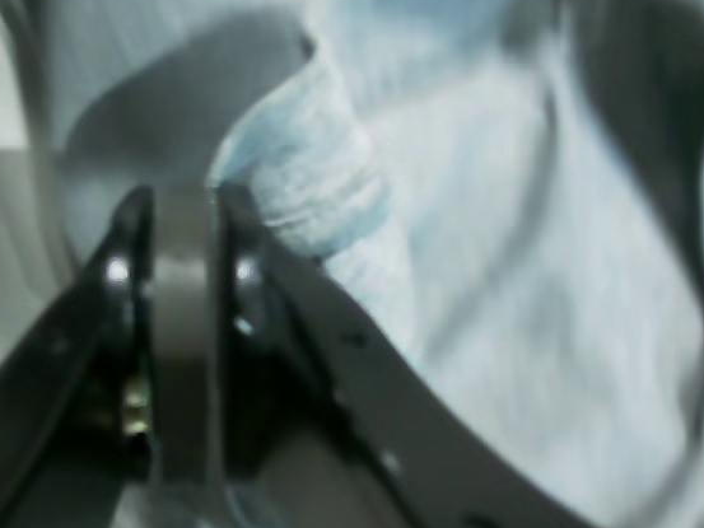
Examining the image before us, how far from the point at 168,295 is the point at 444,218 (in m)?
0.08

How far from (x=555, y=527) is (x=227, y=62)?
0.359ft

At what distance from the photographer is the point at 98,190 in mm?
136

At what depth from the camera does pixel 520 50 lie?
16.2 centimetres

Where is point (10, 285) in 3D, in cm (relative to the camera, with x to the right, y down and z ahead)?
(-7.3, 0.5, 14.0)

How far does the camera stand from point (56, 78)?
0.13m

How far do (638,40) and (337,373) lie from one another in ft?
0.45

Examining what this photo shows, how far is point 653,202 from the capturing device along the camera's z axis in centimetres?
17.7

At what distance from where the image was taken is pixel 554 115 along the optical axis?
16.5cm

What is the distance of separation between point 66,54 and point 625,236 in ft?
0.43

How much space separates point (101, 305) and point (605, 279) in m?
0.12

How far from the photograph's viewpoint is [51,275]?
14.0cm

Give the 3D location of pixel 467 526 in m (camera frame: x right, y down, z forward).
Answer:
(0.009, 0.021, 0.059)

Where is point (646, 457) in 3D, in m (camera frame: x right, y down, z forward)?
(0.069, 0.047, 0.179)

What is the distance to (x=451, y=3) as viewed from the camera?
15.8 cm

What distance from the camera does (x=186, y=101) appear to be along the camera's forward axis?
13.8 cm

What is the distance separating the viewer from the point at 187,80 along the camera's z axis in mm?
138
